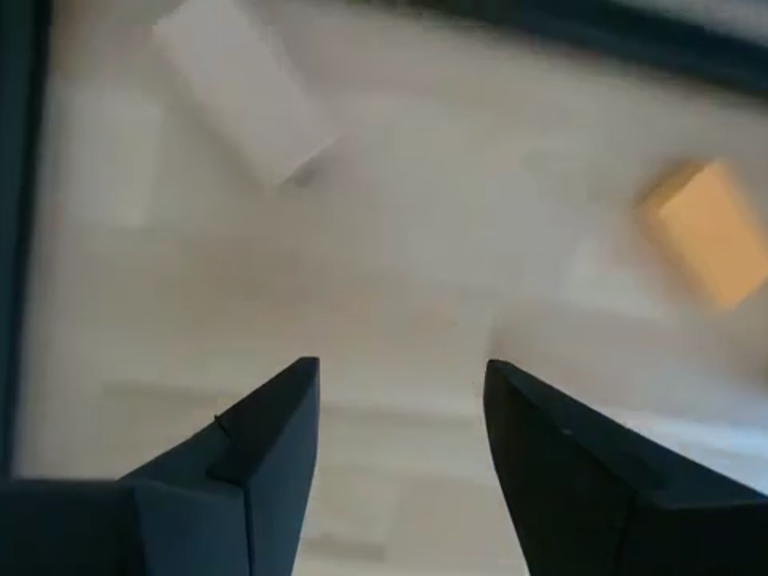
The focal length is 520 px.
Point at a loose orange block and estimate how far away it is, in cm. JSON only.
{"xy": [709, 234], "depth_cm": 23.0}
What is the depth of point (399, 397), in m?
0.235
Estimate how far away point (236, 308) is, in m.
0.215
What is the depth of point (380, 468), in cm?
24.0
